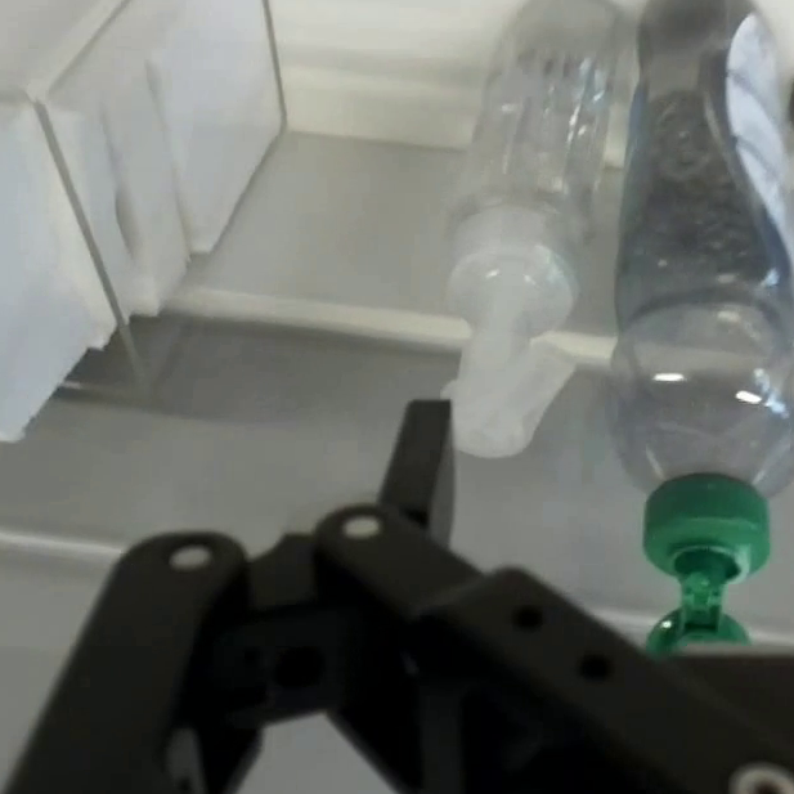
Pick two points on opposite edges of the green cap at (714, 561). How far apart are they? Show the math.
Physical size ≈ 2.6 cm
Edge pixels: (655, 564), (765, 560)
Apparent size = √((765 - 655)² + (564 - 560)²) = 110 px
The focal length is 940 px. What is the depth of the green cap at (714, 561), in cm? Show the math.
Depth = focal length · physical size / apparent size = 940 · 2.6 / 110 = 22.2 cm
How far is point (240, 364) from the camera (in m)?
0.340
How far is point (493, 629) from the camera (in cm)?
9.0
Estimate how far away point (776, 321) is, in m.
0.243
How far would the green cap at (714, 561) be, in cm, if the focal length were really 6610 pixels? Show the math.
Depth = focal length · physical size / apparent size = 6610 · 2.6 / 110 = 156.2 cm
